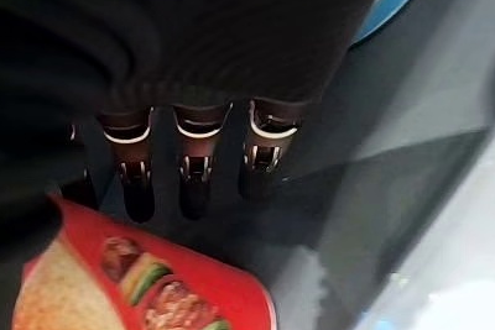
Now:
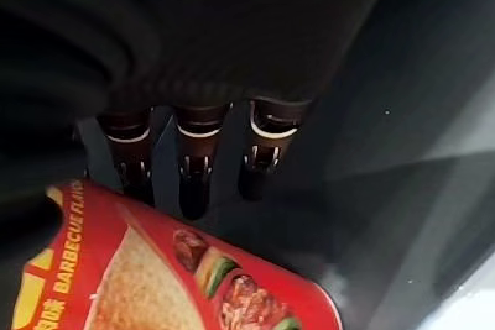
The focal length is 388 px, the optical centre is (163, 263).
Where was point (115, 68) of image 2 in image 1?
on the gripper
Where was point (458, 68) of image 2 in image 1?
[333, 139]
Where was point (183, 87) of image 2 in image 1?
on the gripper
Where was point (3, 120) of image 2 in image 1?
on the gripper
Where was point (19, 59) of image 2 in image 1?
on the gripper
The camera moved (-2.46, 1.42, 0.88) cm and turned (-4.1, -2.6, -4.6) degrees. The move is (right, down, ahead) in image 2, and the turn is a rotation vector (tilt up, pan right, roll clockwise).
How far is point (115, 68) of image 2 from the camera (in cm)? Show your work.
Match in image 1: it moves with the camera, so can't triangulate
Depth by eye ~ 5.6 cm
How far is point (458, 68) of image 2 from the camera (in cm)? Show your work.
Match in image 1: (333, 139)
Lens distortion: small
Corrected for the turn = (333, 139) rotated by (4.1, 2.6, 4.6) degrees = (370, 120)
Disparity in x = 370 - 458 = -88 px
Pixels from centre = 370 - 163 = 207 px
Depth = (focal length * move right - pixels from centre * move ahead) / disparity = (388 * (-2.46) - 207 * 0.88) / (-88) = (-954.48 - 182.16) / (-88) = -1136.64 / (-88) = 12.9 cm
